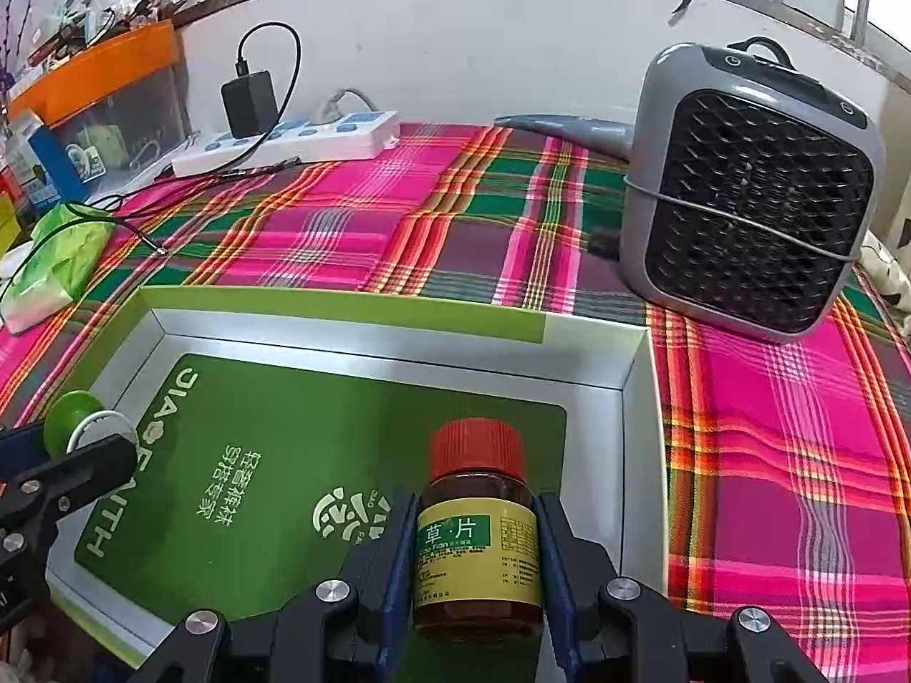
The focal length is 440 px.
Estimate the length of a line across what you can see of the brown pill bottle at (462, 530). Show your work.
Real span ≈ 2.8 cm
Edge pixels: (417, 530), (536, 530)
Span in the image = 536 - 417 = 119 px
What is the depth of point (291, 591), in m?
0.122
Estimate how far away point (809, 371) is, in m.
0.179
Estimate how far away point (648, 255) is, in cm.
17.7
